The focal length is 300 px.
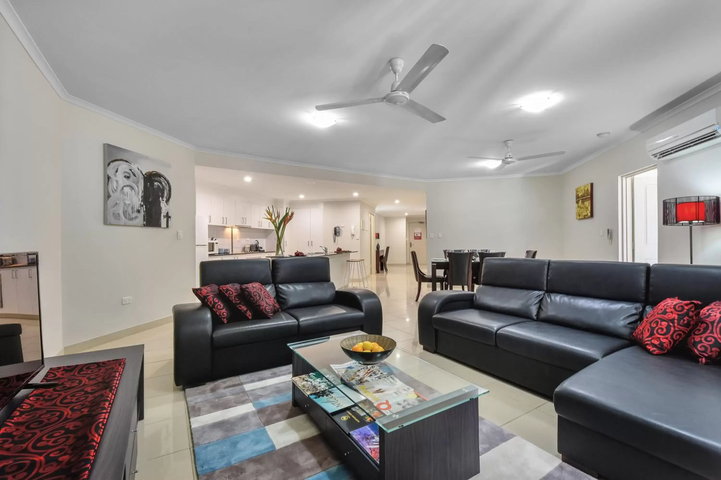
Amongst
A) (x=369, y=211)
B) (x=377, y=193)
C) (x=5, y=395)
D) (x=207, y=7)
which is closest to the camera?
(x=5, y=395)

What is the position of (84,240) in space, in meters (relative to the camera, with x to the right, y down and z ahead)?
(-2.89, 0.01, 3.17)

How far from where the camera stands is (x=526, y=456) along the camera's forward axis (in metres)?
1.51

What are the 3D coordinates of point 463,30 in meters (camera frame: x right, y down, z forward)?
(0.72, -1.45, 2.09)

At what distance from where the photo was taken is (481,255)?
5281 mm

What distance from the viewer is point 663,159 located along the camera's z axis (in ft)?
11.9

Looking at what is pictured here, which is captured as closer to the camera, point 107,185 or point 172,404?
point 172,404

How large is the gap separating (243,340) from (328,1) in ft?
7.96

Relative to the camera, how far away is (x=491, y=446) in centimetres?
159

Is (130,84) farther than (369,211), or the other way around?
(369,211)

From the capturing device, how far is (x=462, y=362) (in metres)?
2.65

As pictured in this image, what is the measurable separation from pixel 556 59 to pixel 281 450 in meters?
3.36

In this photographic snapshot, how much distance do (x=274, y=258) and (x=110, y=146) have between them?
224cm

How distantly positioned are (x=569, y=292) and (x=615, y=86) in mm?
2131

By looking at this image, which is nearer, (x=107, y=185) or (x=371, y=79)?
(x=371, y=79)

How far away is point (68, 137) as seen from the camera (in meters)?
3.03

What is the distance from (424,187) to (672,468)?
21.7 feet

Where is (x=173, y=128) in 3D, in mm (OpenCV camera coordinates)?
(-2378, -1427, 3854)

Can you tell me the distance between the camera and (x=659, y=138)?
3.50m

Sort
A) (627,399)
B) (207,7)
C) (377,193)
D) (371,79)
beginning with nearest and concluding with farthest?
(627,399) → (207,7) → (371,79) → (377,193)

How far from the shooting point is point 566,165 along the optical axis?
244 inches

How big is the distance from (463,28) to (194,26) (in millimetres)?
1840

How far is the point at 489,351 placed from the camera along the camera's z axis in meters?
2.40
